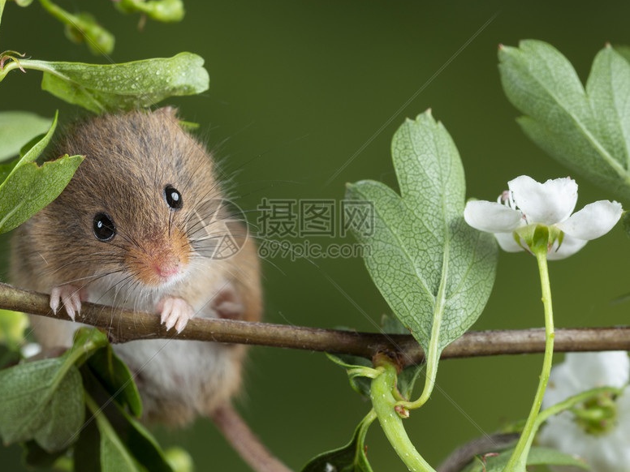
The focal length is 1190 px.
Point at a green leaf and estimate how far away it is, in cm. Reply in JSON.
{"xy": [426, 238], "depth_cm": 14.6}
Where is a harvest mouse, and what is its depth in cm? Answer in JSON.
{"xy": [145, 255], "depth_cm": 16.2}
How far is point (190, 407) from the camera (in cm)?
19.8
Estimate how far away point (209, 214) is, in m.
0.176
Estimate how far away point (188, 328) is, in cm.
15.2
